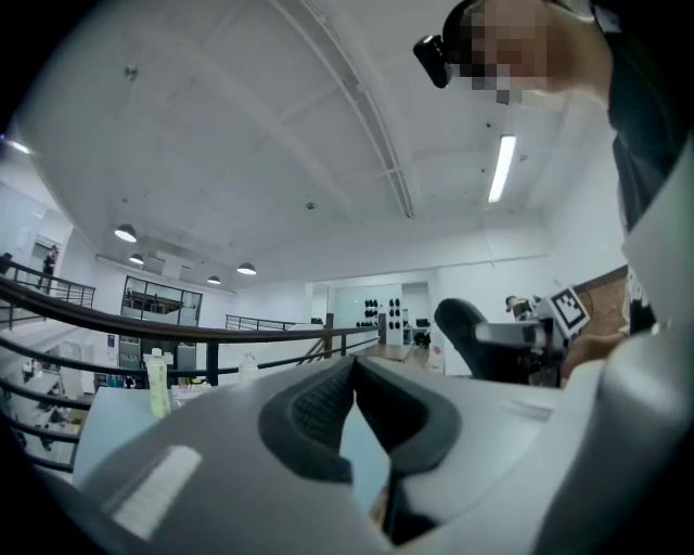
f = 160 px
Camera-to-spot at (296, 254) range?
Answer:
4.97 meters
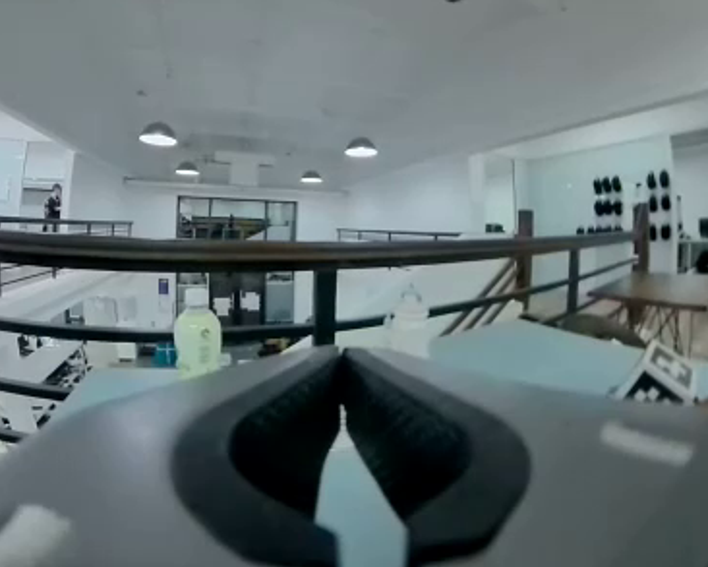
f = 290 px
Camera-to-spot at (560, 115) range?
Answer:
2.61 meters
